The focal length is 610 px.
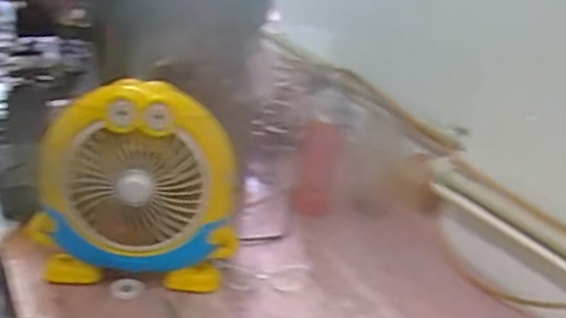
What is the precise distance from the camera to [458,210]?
1.026 m

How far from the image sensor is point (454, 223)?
1.020 meters

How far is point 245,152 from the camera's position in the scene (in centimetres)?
119.4

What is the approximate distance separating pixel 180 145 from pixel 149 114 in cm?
6.8

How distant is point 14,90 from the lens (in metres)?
1.225

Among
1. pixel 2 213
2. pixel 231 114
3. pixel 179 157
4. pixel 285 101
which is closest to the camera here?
pixel 179 157

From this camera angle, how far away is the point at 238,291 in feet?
2.771

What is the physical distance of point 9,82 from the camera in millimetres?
1239

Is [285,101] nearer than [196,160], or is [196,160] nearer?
[196,160]

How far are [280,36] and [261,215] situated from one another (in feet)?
2.749

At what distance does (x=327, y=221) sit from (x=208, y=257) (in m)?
0.286

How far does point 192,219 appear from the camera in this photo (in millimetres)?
803

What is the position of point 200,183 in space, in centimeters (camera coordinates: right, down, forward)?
(-10.7, 3.2, 78.7)

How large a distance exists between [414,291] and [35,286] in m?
0.539

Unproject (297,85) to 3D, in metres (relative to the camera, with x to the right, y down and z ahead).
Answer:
(0.036, -0.177, 1.453)

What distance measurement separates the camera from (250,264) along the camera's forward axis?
93.8 cm

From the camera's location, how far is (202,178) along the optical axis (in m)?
0.784

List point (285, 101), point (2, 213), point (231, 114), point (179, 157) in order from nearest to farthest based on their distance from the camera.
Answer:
point (179, 157), point (2, 213), point (231, 114), point (285, 101)

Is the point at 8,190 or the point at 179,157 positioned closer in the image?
the point at 179,157

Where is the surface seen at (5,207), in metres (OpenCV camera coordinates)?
(-0.427, 0.074, 0.934)

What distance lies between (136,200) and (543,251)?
0.601m

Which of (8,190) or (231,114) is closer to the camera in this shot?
(8,190)

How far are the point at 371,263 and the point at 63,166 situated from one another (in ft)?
1.594
